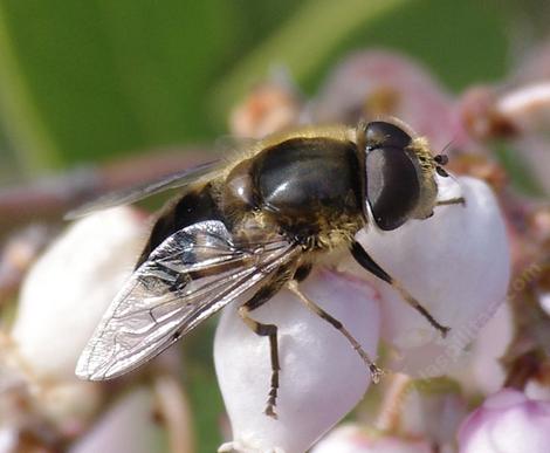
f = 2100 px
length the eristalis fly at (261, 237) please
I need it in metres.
0.014 metres
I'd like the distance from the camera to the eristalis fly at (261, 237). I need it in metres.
0.069 metres
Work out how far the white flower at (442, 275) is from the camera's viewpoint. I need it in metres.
0.071 metres
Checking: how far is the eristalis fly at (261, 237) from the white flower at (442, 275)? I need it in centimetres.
0.6 centimetres
